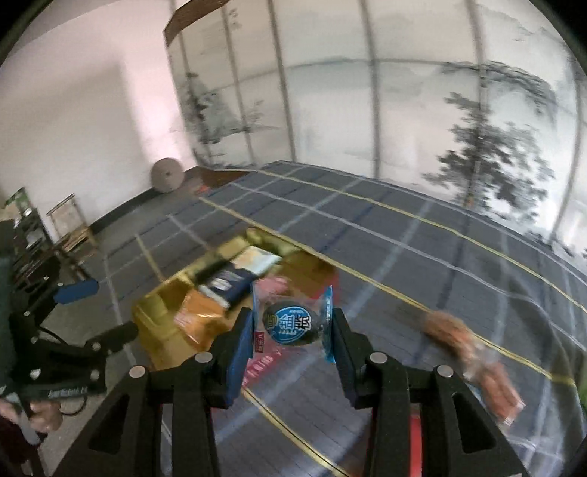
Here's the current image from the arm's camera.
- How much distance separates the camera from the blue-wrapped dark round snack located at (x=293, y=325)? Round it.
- 10 cm.
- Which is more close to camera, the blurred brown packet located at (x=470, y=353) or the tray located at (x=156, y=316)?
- The blurred brown packet.
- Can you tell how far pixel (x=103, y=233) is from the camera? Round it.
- 215 cm.
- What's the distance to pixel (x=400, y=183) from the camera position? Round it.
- 101 cm.
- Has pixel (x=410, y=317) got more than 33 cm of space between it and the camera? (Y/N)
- N.
